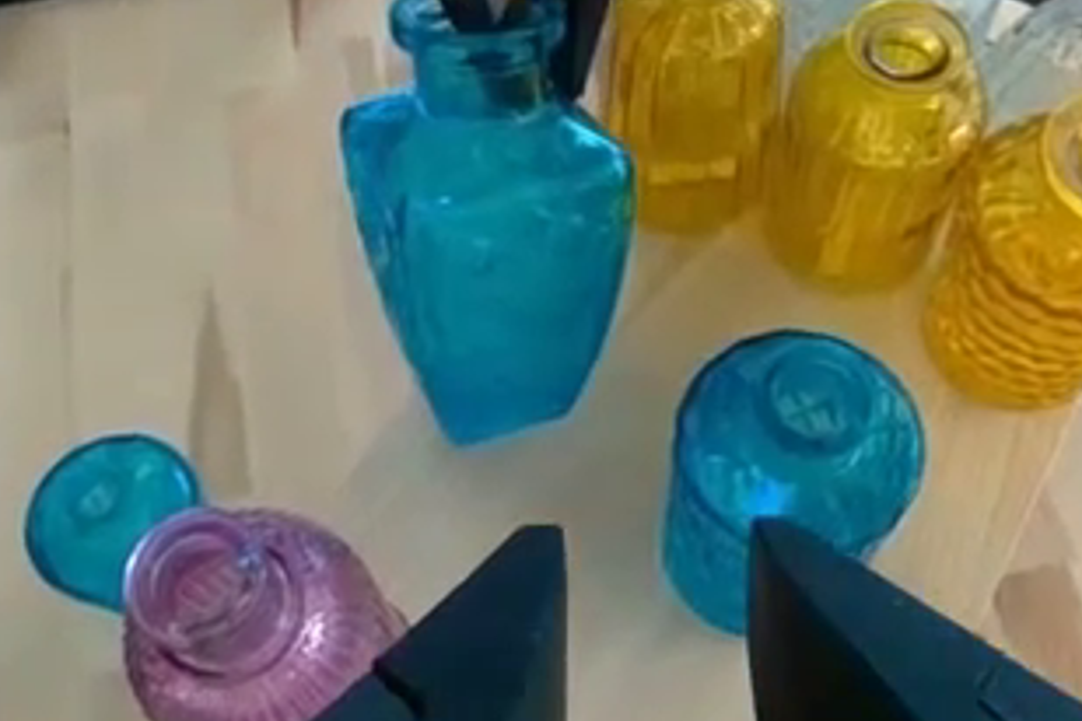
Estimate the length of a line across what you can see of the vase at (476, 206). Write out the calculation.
Physical size ≈ 7.4 cm
Edge pixels: (362, 244), (625, 157)
Size in pixels = √((625 - 362)² + (244 - 157)²) = 277 px
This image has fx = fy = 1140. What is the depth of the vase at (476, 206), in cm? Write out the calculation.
Distance = focal length × physical size / size in pixels = 1140 × 7.4 / 277 = 30.5 cm
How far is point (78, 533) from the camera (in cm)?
43.9
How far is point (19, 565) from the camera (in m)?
0.53
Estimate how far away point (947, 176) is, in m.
0.34
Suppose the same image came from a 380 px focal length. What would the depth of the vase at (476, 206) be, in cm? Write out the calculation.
Distance = focal length × physical size / size in pixels = 380 × 7.4 / 277 = 10.2 cm
